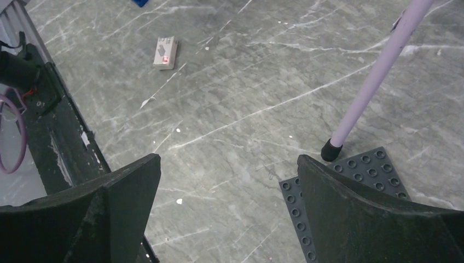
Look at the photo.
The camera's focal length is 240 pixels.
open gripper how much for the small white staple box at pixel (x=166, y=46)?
Approx. 1.3 inches.

